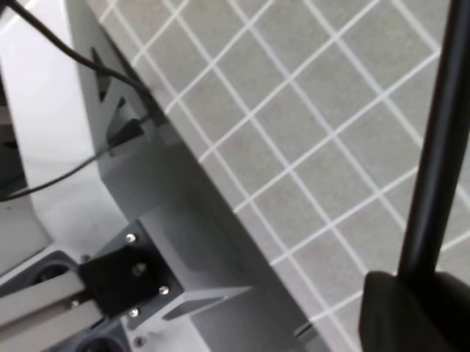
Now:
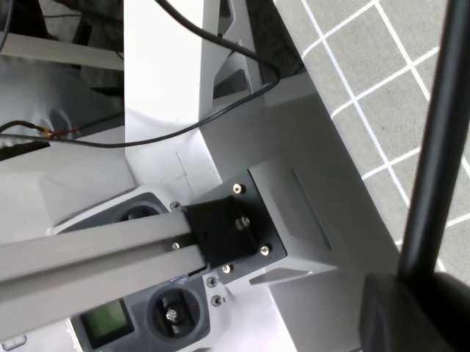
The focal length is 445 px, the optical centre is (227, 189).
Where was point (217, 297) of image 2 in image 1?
[139, 338]
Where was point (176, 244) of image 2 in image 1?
[73, 302]
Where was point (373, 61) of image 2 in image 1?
[223, 113]
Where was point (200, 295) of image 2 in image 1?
[122, 340]
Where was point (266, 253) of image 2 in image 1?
[165, 292]
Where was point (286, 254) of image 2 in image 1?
[182, 290]
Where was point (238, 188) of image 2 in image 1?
[130, 238]
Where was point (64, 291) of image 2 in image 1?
out of view
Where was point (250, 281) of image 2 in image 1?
[164, 318]
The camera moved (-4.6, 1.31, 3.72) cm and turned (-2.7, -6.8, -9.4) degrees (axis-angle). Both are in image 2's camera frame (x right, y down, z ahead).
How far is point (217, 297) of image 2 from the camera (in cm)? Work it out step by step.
In image 1: (139, 338)
Lens distortion: small
Without the rotation = (139, 338) rotated by (2.7, 6.8, 9.4) degrees = (173, 301)
Parallax in x = 173 - 217 = -44 px
Pixels from centre = 173 - 227 = -54 px
Depth = (focal length * move right - pixels from centre * move ahead) / parallax = (445 * (-4.6) - (-54) * 3.72) / (-44) = (-2047 - (-200.88)) / (-44) = -1846.12 / (-44) = 42.0 cm
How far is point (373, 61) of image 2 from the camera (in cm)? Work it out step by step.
In image 1: (223, 113)
Lens distortion: small
Without the rotation = (223, 113) rotated by (2.7, 6.8, 9.4) degrees = (290, 95)
Parallax in x = 290 - 373 = -83 px
Pixels from centre = 290 - 227 = 63 px
Depth = (focal length * move right - pixels from centre * move ahead) / parallax = (445 * (-4.6) - 63 * 3.72) / (-83) = (-2047 - 234.36) / (-83) = -2281.36 / (-83) = 27.5 cm
